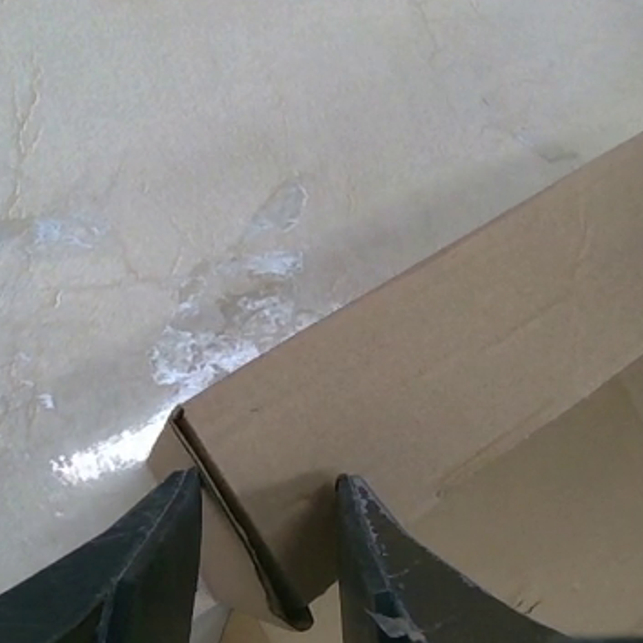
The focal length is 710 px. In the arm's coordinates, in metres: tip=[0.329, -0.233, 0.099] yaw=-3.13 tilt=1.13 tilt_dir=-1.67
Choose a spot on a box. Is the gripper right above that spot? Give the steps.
Box: pixel (580, 461)
Where the gripper would land: (267, 489)
Gap right in the picture ≈ 0.140 m
Gap up in the picture ≈ 0.024 m
Picture right, in the arm's axes = (cos(yaw), sin(yaw)) = (cos(-3.13), sin(-3.13)) = (-1.000, -0.012)
Picture up, in the arm's axes = (-sin(yaw), cos(yaw)) = (0.012, -1.000)
Move = gap right × picture right + gap up × picture up = 0.140 × (-1.000, -0.012) + 0.024 × (0.012, -1.000) = (-0.140, -0.026) m
New position = tip + move = (0.329, -0.233) + (-0.140, -0.026) = (0.189, -0.259) m
Distance to move = √((-0.140)² + (-0.026)²) = 0.142 m
Lined up (within 0.02 m)? 0.142 ≥ 0.02, so no
